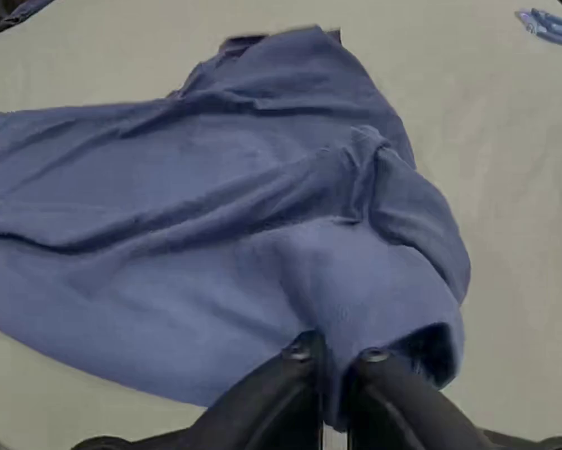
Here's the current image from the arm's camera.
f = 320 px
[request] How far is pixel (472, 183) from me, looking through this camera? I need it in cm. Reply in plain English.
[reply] Roughly 22.9 centimetres from the viewpoint.
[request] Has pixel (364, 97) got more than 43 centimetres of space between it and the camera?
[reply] No
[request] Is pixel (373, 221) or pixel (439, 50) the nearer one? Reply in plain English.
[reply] Going with pixel (373, 221).
